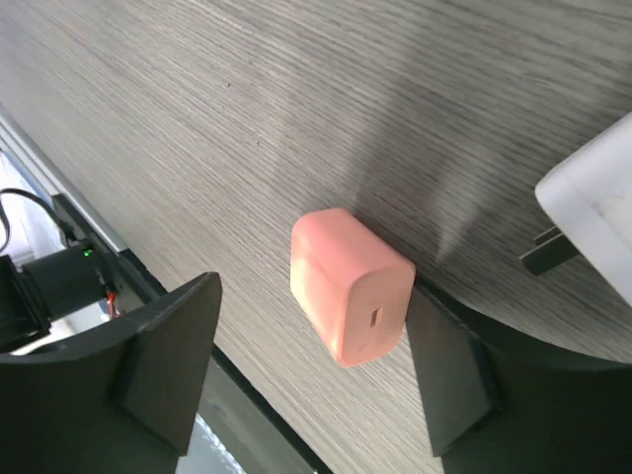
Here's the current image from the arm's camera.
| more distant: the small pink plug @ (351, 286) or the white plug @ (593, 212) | The small pink plug |
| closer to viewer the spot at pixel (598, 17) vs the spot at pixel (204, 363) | The spot at pixel (598, 17) |
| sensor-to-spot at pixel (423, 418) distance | 175 mm |
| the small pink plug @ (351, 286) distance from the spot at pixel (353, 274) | 4 mm |
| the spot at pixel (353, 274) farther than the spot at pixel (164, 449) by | 25 mm |
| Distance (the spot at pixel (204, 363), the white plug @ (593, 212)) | 119 mm |
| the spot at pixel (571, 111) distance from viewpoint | 97 mm |
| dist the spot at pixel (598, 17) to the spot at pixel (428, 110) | 46 mm |
